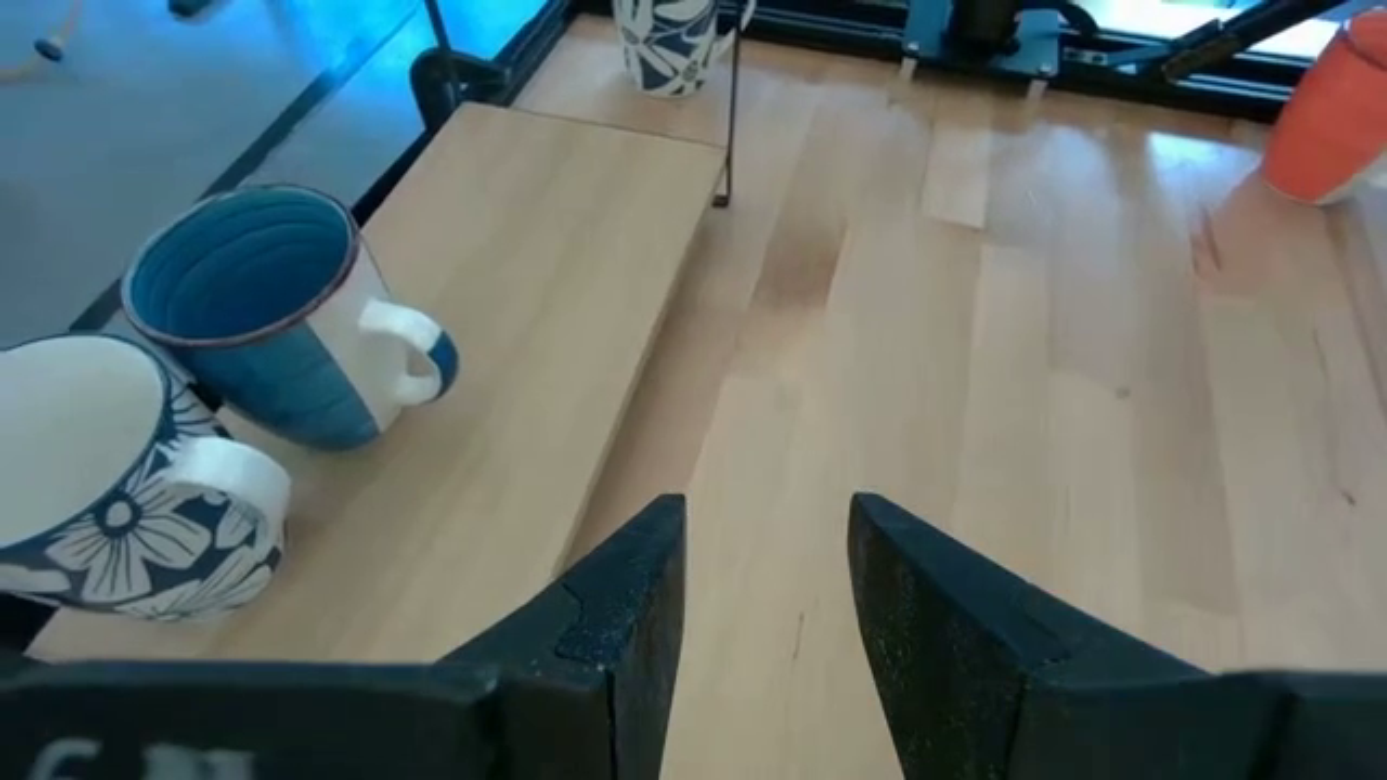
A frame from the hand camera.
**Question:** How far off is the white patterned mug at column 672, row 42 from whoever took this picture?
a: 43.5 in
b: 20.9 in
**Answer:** b

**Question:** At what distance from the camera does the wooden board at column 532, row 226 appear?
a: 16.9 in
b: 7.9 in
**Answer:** a

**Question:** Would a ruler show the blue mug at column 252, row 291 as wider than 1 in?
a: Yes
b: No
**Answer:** a

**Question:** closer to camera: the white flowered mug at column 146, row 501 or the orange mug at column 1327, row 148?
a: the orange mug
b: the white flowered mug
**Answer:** b

